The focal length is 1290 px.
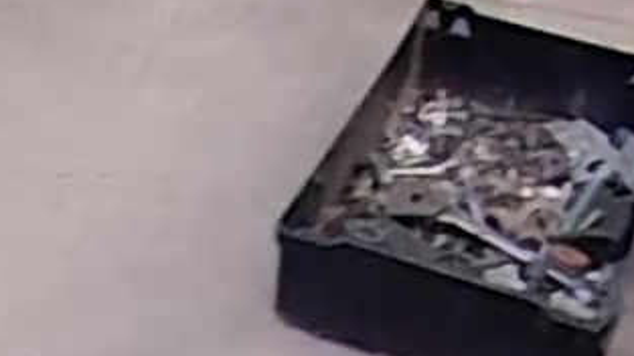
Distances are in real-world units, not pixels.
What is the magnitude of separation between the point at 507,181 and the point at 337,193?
13.3 centimetres

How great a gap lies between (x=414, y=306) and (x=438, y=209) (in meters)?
0.13

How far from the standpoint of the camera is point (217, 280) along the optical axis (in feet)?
2.88

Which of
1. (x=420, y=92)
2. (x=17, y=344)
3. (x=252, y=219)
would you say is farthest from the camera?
(x=420, y=92)

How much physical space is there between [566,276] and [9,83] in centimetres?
46.8

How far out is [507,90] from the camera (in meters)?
1.02

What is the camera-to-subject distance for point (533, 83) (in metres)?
1.02

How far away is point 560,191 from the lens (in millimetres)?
947

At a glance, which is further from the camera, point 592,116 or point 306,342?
point 592,116

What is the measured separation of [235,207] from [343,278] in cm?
17.7

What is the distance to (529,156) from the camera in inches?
38.92

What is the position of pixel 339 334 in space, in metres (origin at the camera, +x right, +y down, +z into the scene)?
(0.014, 0.100, 0.825)

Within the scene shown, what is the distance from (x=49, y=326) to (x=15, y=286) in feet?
0.15

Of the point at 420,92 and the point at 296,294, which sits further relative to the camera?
the point at 420,92

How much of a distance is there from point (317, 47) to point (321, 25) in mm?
38

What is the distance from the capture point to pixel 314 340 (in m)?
0.84

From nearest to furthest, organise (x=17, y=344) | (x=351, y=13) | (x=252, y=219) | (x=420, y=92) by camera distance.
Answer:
(x=17, y=344)
(x=252, y=219)
(x=420, y=92)
(x=351, y=13)

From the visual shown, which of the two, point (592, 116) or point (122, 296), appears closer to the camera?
point (122, 296)

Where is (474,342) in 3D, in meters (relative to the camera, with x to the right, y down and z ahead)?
(0.095, 0.100, 0.793)

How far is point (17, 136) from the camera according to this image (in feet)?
3.23

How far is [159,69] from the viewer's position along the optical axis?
108.3cm

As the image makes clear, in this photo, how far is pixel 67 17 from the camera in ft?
3.64

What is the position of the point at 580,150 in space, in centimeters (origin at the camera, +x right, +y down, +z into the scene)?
(19.7, -2.1, 99.2)
